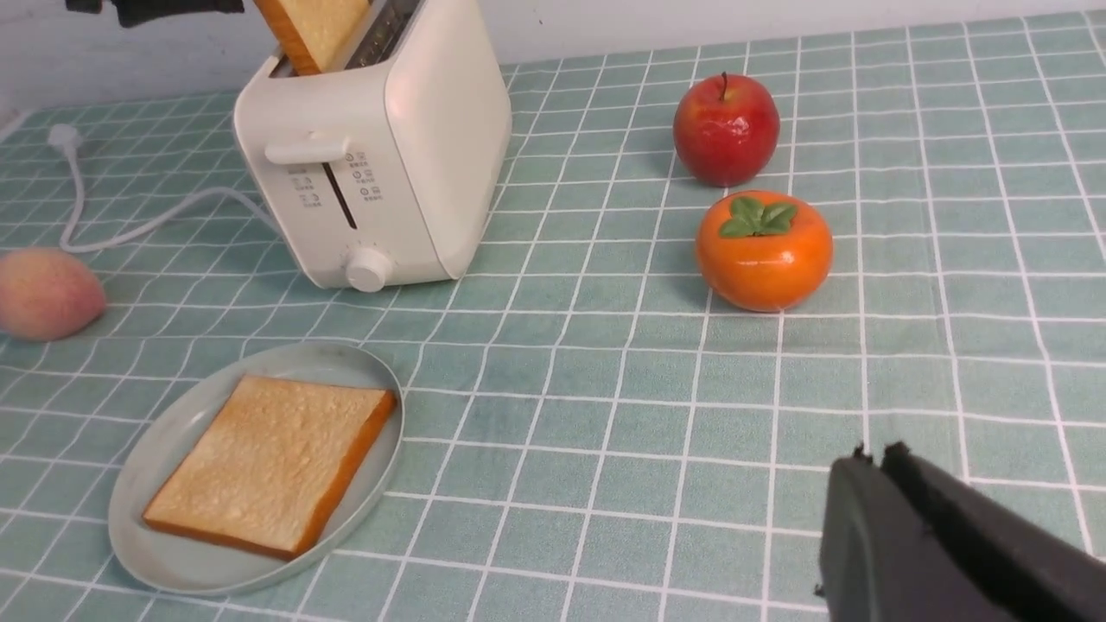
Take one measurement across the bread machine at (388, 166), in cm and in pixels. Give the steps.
Physical size ≈ 17.2 cm
Edge pixels: (347, 43), (426, 281)
Apparent size = sqrt((426 - 347)^2 + (281 - 43)^2) = 251 px
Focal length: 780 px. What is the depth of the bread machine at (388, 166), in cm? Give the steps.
Depth = focal length * physical size / apparent size = 780 * 17.2 / 251 = 53.5 cm
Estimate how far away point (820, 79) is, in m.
0.706
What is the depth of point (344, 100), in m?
0.487
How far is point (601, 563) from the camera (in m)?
0.406
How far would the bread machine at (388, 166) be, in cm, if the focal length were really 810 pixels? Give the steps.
Depth = focal length * physical size / apparent size = 810 * 17.2 / 251 = 55.5 cm
